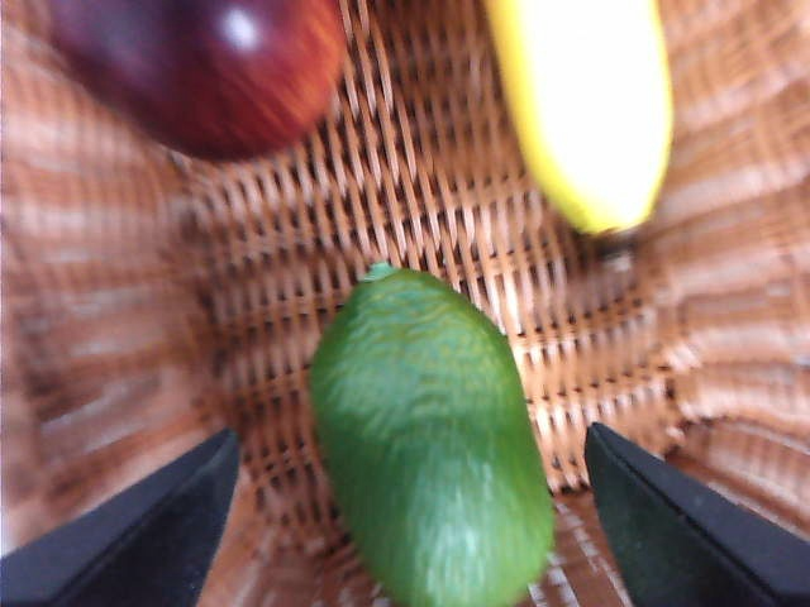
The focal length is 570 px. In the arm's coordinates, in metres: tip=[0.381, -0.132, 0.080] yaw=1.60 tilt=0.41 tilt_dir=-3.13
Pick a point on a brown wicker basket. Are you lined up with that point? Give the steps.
Brown wicker basket: at (175, 283)
Where the gripper would land: (419, 442)
Gap right in the picture ≈ -0.067 m
Gap up in the picture ≈ 0.038 m
Picture right, in the arm's axes = (cos(yaw), sin(yaw)) = (cos(1.60), sin(1.60)) = (-0.029, 1.000)
Picture up, in the arm's axes = (-sin(yaw), cos(yaw)) = (-1.000, -0.029)
Move = gap right * picture right + gap up * picture up = -0.067 * (-0.029, 1.000) + 0.038 * (-1.000, -0.029) = (-0.036, -0.068) m
Target = tip + move = (0.381, -0.132) + (-0.036, -0.068) = (0.345, -0.200) m
Distance to move = sqrt((-0.036)^2 + (-0.068)^2) = 0.077 m
Lined up (within 0.02 m)? 0.077 >= 0.02, so no
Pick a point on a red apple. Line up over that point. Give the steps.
Red apple: at (223, 79)
Where the gripper would land: (419, 442)
Gap right in the picture ≈ -0.040 m
Gap up in the picture ≈ 0.076 m
Picture right, in the arm's axes = (cos(yaw), sin(yaw)) = (cos(1.60), sin(1.60)) = (-0.029, 1.000)
Picture up, in the arm's axes = (-sin(yaw), cos(yaw)) = (-1.000, -0.029)
Move = gap right * picture right + gap up * picture up = -0.040 * (-0.029, 1.000) + 0.076 * (-1.000, -0.029) = (-0.075, -0.042) m
Target = tip + move = (0.381, -0.132) + (-0.075, -0.042) = (0.306, -0.174) m
Distance to move = sqrt((-0.075)^2 + (-0.042)^2) = 0.086 m
Lined up to begin with (within 0.02 m)? 0.086 >= 0.02, so no
